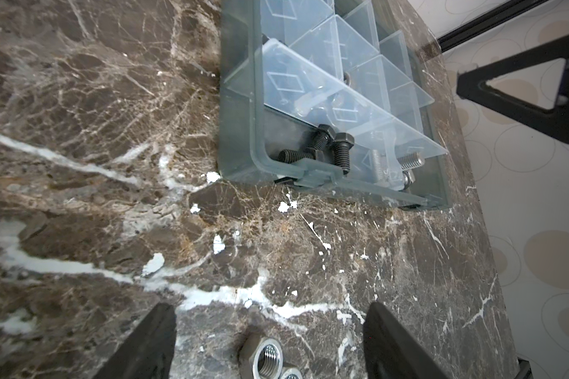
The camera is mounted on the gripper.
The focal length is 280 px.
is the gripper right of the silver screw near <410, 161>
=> Nope.
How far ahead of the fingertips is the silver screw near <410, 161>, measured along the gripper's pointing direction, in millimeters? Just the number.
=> 203
